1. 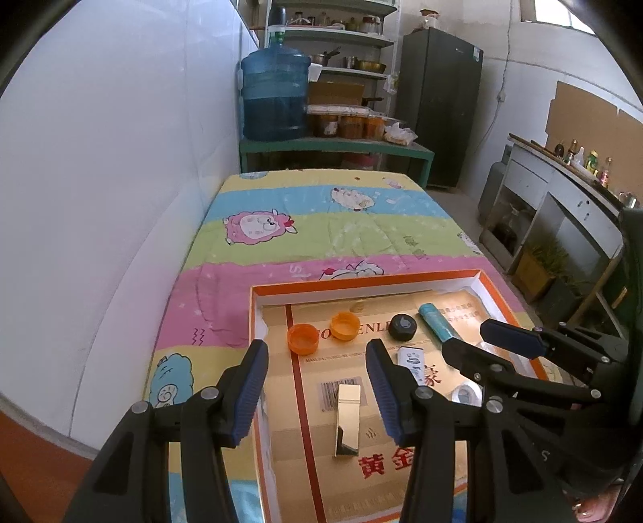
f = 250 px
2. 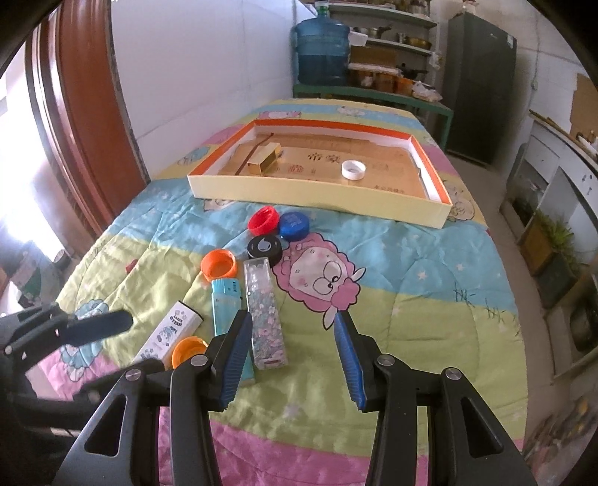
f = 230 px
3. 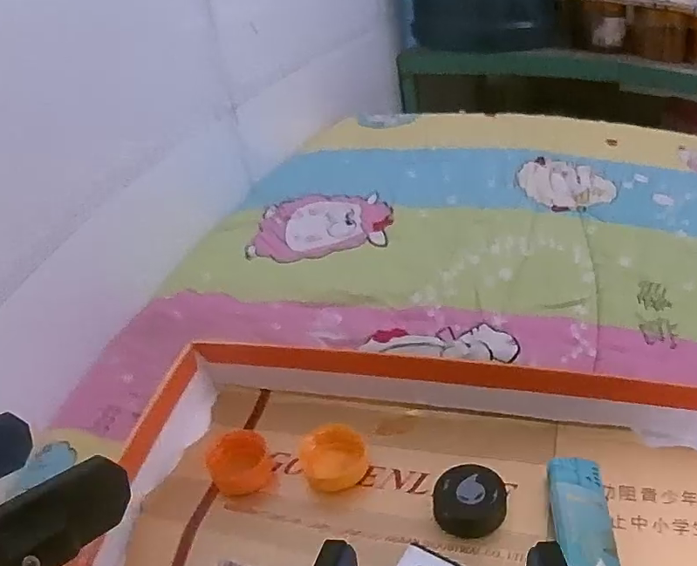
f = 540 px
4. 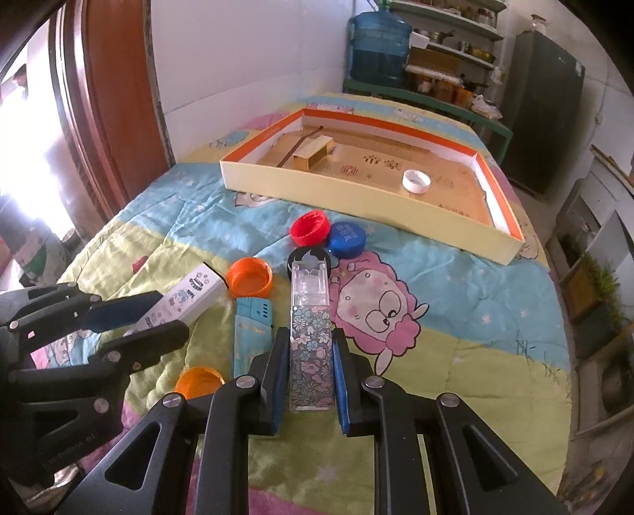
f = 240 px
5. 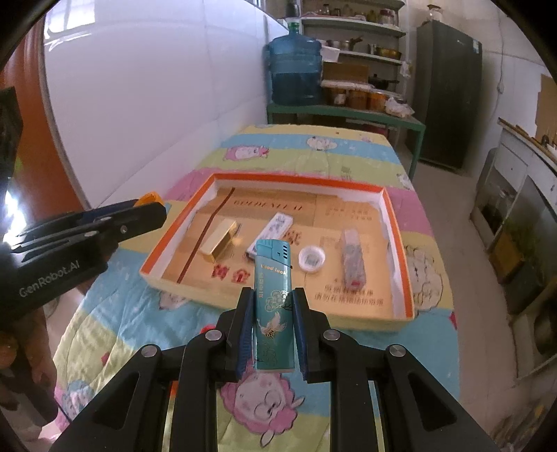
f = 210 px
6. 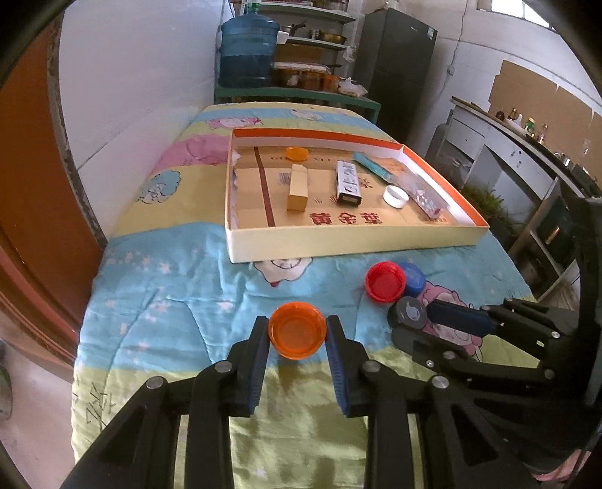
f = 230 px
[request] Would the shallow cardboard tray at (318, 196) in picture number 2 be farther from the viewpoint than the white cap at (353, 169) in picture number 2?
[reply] no
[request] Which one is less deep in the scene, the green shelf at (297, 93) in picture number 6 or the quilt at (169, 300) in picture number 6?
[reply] the quilt
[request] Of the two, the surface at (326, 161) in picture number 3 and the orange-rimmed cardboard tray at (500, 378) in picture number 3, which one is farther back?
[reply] the surface at (326, 161) in picture number 3
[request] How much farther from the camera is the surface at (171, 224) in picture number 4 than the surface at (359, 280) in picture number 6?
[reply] 2.7 cm
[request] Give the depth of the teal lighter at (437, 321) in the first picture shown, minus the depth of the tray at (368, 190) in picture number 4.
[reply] 6.1 cm
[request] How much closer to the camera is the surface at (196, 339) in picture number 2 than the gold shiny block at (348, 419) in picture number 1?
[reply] 2.8 cm
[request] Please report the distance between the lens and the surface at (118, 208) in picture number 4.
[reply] 26.0 cm
